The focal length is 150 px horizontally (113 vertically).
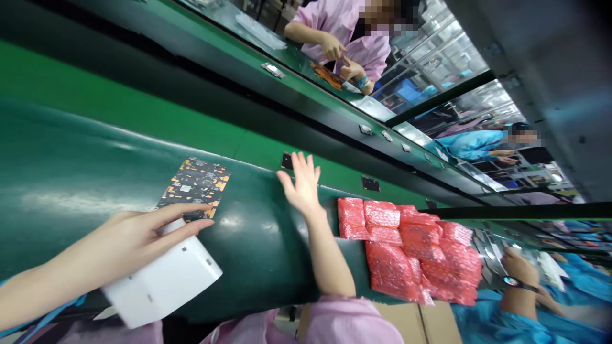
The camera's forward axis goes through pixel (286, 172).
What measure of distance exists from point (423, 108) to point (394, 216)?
810 mm

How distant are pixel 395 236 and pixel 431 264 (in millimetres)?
129

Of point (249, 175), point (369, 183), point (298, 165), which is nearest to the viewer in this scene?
point (298, 165)

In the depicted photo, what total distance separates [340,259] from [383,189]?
0.502 m

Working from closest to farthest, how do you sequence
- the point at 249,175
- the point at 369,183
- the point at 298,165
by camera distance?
1. the point at 298,165
2. the point at 249,175
3. the point at 369,183

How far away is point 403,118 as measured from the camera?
0.863 m

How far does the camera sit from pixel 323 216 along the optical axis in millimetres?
303

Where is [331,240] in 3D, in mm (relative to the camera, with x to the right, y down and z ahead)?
(86, 172, 292)

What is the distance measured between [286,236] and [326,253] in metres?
0.102

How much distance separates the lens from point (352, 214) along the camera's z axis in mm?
413

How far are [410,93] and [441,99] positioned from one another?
2529 mm

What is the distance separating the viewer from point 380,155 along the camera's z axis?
73.3cm

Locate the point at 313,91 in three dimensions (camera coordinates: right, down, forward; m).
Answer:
(0.119, -0.481, 0.677)

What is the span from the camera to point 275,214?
1.170 ft

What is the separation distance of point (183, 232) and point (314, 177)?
0.825 ft

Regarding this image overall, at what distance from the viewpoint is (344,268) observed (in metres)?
0.285

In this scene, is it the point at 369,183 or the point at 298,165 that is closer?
the point at 298,165

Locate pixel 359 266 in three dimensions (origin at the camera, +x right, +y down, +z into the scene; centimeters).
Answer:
(20.3, 34.3, 42.2)

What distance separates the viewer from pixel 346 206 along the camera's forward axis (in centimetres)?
40.3

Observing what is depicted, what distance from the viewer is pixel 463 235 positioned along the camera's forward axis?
1.571 feet

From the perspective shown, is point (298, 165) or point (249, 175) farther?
point (249, 175)

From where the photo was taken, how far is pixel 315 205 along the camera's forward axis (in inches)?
11.96
